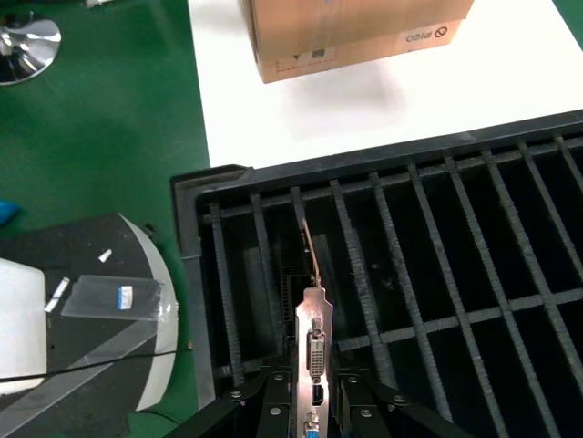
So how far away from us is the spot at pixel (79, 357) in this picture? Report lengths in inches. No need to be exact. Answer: 33 in.
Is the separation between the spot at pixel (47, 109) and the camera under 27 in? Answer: no
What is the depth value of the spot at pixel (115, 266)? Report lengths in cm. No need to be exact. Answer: Its depth is about 91 cm.
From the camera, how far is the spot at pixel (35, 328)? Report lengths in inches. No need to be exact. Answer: Roughly 32 in.
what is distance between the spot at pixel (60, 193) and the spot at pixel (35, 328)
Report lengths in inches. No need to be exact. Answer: It's about 24 in.
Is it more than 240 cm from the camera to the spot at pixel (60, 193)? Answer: no
